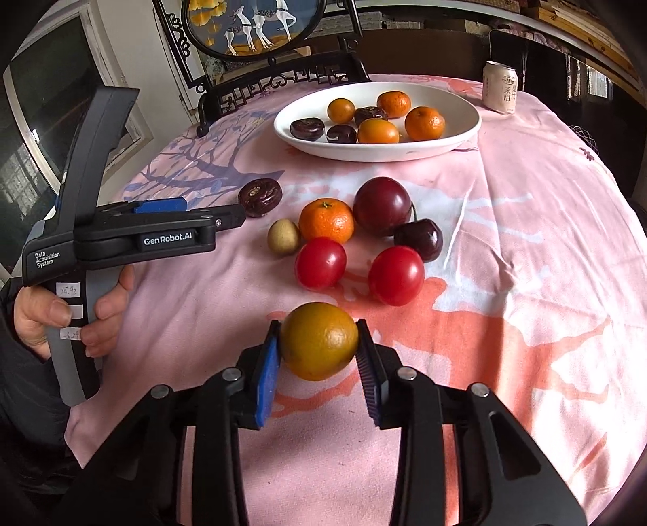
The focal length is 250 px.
Input: In a depth map from this camera where larger values mean farther, would the yellow-orange fruit at x=320, y=341 have a larger value than the mandarin at x=326, y=221?
Output: No
Input: In the OpenGL convention, where the camera looks down the negative z axis, which object has the more negative z value, the mandarin at x=326, y=221 or the yellow-orange fruit at x=320, y=341?
Output: The mandarin
